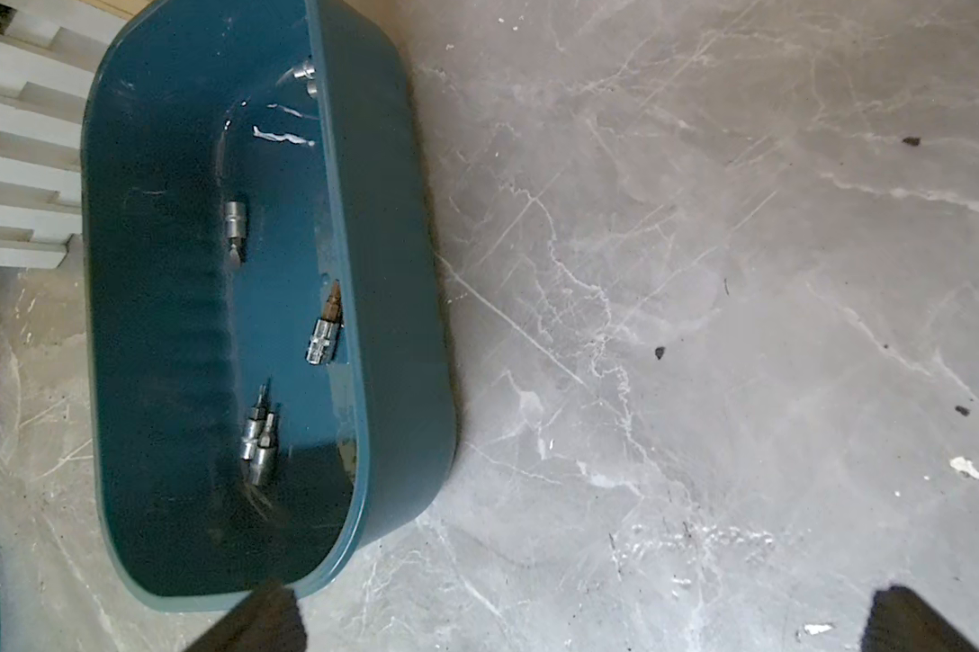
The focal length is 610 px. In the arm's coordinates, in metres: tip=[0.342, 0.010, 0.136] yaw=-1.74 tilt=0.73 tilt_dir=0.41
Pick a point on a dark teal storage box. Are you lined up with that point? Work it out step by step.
Dark teal storage box: pixel (208, 128)
Spot straight below the gripper: (742, 474)
Gap right in the image ≈ -0.281 m
Gap up in the image ≈ 0.154 m
Image right, in the arm's axes = (cos(yaw), sin(yaw)) = (cos(-1.74), sin(-1.74)) = (-0.168, -0.986)
Image up, in the arm's axes = (-sin(yaw), cos(yaw)) = (0.986, -0.168)
Move = gap right * image right + gap up * image up = -0.281 * (-0.168, -0.986) + 0.154 * (0.986, -0.168) = (0.199, 0.251) m
New position = tip + move = (0.342, 0.010) + (0.199, 0.251) = (0.541, 0.261) m
Length of the move = sqrt(0.199^2 + 0.251^2) = 0.320 m
Lined up (within 0.02 m)? 0.320 >= 0.02, so no
